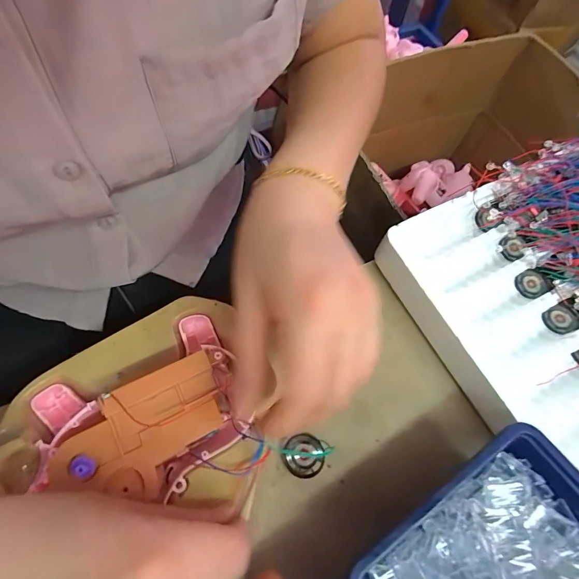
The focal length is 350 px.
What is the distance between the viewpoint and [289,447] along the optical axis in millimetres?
242

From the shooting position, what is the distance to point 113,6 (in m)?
0.14

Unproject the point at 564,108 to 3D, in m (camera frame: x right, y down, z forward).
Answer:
(0.455, -0.299, 0.587)

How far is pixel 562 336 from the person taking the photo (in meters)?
0.27

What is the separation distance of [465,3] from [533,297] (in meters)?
1.19

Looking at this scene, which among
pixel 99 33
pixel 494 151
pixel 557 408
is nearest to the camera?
pixel 99 33

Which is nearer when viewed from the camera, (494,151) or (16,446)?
(16,446)

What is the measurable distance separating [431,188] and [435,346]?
0.47m

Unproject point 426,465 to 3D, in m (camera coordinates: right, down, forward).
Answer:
(0.098, 0.125, 0.252)

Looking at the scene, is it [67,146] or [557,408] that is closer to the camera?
[67,146]

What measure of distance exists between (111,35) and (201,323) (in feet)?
0.54

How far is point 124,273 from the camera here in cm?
25.9

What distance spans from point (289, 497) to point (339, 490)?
1.36 inches

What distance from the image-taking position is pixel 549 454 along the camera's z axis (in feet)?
0.68

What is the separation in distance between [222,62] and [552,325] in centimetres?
30.7

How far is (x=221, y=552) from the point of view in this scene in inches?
5.27

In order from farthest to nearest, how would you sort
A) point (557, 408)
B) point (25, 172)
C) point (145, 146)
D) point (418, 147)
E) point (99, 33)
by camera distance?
point (418, 147) → point (557, 408) → point (145, 146) → point (25, 172) → point (99, 33)

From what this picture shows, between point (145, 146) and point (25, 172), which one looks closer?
point (25, 172)

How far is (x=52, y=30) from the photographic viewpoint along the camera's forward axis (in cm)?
14.3

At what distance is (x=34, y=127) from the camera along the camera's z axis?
15.5cm

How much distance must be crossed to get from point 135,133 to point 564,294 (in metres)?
0.32

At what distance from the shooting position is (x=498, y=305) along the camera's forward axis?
1.073 ft

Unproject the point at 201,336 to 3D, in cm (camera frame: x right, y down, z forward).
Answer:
(-6.2, 3.3, 24.7)
